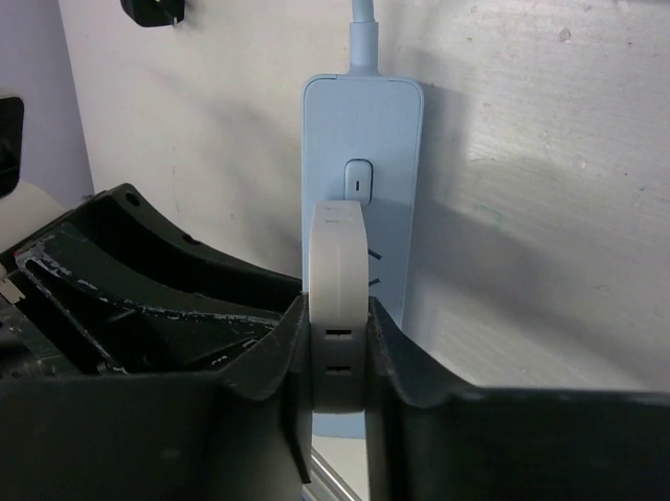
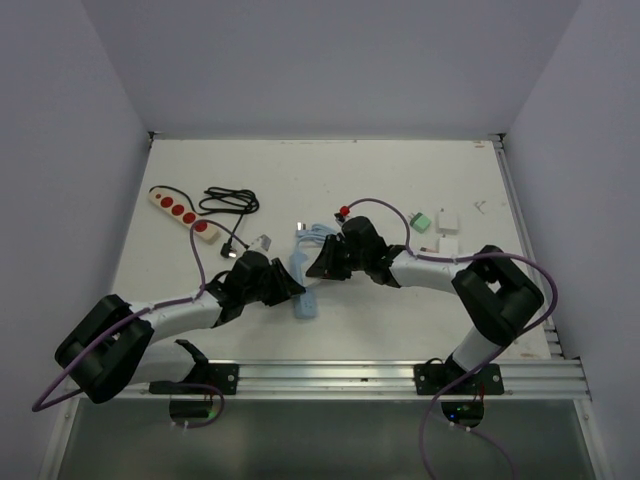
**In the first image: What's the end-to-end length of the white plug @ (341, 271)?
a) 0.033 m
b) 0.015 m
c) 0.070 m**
c

